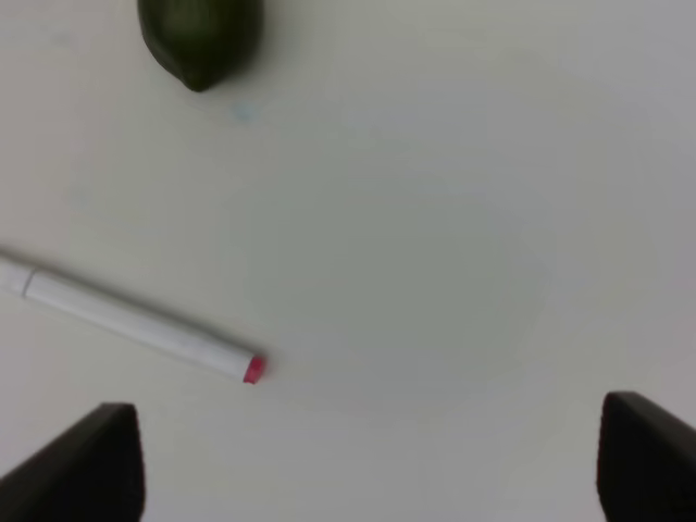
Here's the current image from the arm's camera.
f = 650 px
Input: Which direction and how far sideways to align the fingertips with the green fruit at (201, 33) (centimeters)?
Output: 6.3 centimeters left
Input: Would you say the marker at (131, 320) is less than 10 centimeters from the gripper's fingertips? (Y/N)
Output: N
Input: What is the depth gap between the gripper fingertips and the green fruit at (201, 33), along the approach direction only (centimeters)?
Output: approximately 18.6 centimeters
